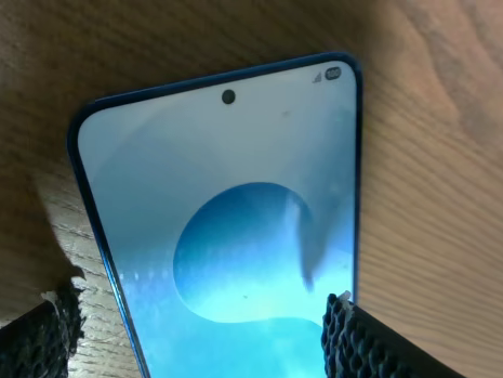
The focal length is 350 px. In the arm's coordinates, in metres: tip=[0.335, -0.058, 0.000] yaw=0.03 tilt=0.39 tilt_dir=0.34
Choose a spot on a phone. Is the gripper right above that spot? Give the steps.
Phone: pixel (214, 156)
Going straight down, the gripper lands at: (192, 308)
Gap right in the picture ~ 0.005 m
Gap up in the picture ~ 0.044 m
Picture right, in the arm's axes = (cos(yaw), sin(yaw)) = (cos(0.03), sin(0.03)) = (1.000, 0.030)
Picture up, in the arm's axes = (-sin(yaw), cos(yaw)) = (-0.030, 1.000)
Move = gap right * picture right + gap up * picture up = 0.005 * (1.000, 0.030) + 0.044 * (-0.030, 1.000) = (0.004, 0.044) m
Target = tip + move = (0.335, -0.058) + (0.004, 0.044) = (0.339, -0.014) m
Length of the move = sqrt(0.004**2 + 0.044**2) = 0.044 m
Lined up (within 0.02 m)? 0.044 >= 0.02, so no
